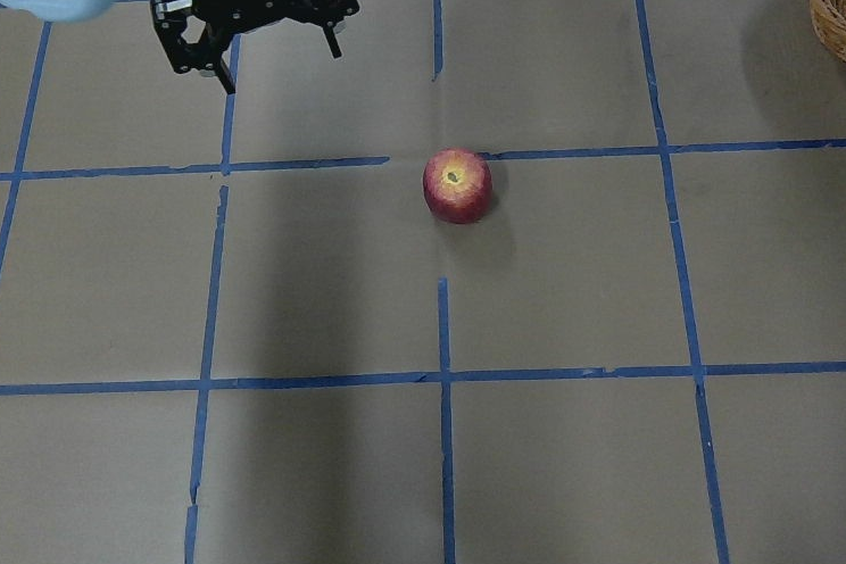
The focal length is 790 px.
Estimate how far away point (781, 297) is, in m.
0.799
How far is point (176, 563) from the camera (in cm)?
72.9
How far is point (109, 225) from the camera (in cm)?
87.1
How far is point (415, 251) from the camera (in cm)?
83.9
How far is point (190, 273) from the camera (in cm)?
84.5
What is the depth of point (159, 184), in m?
0.894
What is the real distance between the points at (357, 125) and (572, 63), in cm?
26.0
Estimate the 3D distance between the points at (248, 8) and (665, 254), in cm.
49.6
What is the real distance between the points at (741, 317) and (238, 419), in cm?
51.0
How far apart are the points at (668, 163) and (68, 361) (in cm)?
66.3
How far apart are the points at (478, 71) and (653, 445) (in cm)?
44.4
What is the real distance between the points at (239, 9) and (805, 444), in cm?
63.9
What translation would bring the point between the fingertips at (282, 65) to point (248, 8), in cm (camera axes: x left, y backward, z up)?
1.1, 7.8, 3.2
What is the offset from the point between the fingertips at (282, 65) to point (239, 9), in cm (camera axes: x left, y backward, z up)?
1.6, 8.6, 2.9
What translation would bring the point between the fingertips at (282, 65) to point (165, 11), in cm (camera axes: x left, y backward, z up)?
6.9, 9.1, 2.7
